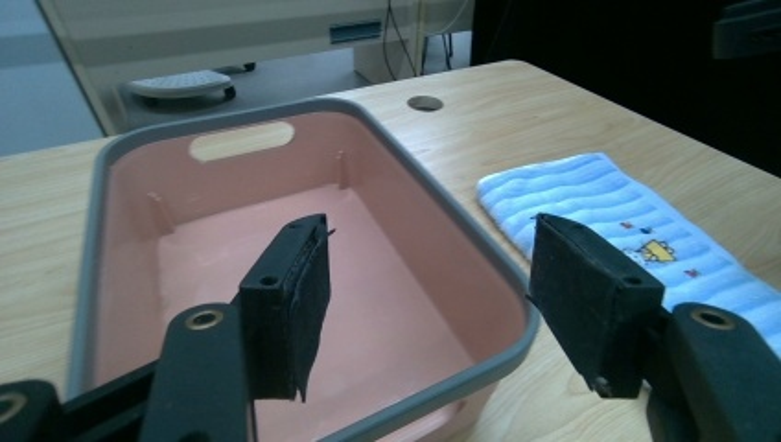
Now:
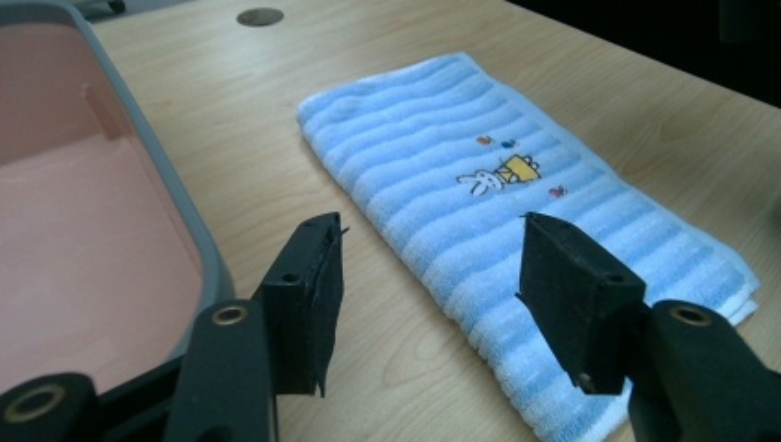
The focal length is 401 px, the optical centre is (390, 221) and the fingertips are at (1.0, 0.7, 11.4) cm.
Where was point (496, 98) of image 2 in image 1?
[632, 192]
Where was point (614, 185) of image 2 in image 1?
[741, 274]
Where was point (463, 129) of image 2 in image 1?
[608, 214]
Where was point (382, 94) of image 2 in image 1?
[540, 179]
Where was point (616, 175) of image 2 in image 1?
[741, 267]
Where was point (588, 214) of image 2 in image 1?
[721, 293]
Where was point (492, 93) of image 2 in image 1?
[628, 188]
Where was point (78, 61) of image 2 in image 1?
[344, 135]
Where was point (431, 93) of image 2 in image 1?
[578, 182]
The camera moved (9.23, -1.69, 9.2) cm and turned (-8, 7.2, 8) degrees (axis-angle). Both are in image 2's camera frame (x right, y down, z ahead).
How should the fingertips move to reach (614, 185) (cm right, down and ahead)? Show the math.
Match in image 1: (741, 274)
Lens distortion: too large to triangulate
Estimated depth ~ 24.5 cm
Right of the camera = (x - centre x) * depth / focal length = (614 - 390) * 24.5 / 401 = 13.7 cm
Down from the camera = (y - centre y) * depth / focal length = (185 - 221) * 24.5 / 401 = -2.2 cm
From the fingertips = (right, down, depth) - fingertips = (13.7, -2.2, 24.5) - (1.0, 0.7, 11.4) = (12.7, -2.9, 13.1) cm
Would the fingertips close on that exact spot? no
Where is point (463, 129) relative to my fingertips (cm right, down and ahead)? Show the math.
Match in image 1: (608, 214)
Lens distortion: small
Corrected for the turn = (608, 214) rotated by (8, -7.2, -8) degrees = (543, 134)
Parallax in x = 543 - 463 = 80 px
Pixels from centre = 543 - 390 = 153 px
Depth = (focal length * move right - pixels from centre * move ahead) / parallax = (401 * 9.23 - 153 * 9.2) / 80 = (3701.23 - 1407.6) / 80 = 2293.63 / 80 = 28.7 cm
Right of the camera = (x - centre x) * depth / focal length = (463 - 390) * 28.7 / 401 = 5.2 cm
Down from the camera = (y - centre y) * depth / focal length = (129 - 221) * 28.7 / 401 = -6.6 cm
From the fingertips = (right, down, depth) - fingertips = (5.2, -6.6, 28.7) - (1.0, 0.7, 11.4) = (4.2, -7.3, 17.3) cm
Would the fingertips close on that exact spot? no
